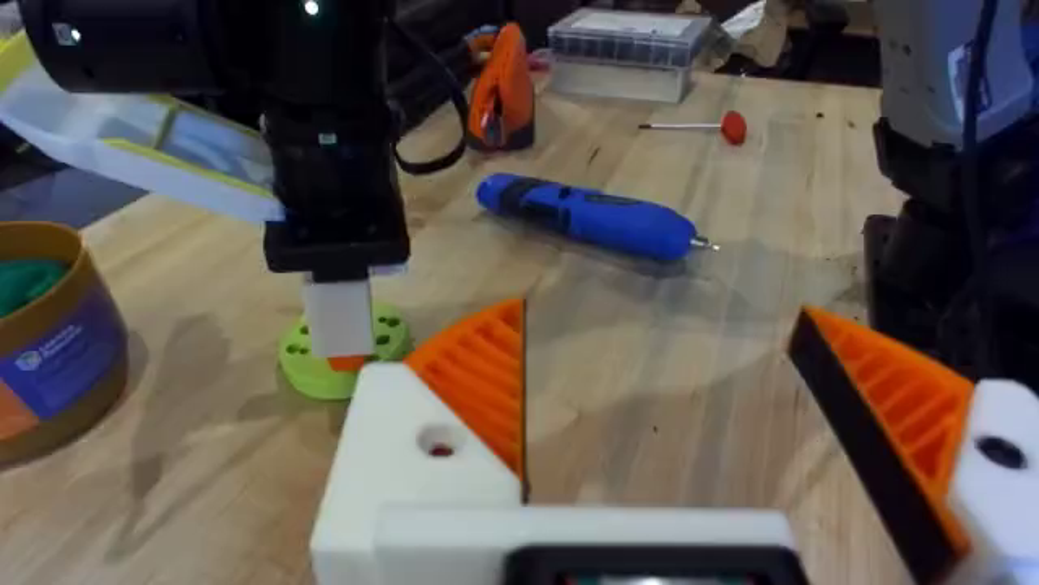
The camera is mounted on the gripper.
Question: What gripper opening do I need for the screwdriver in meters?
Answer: Around 0.046 m.

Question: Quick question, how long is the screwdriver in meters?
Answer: Around 0.206 m.

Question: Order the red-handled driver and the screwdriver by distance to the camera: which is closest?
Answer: The screwdriver.

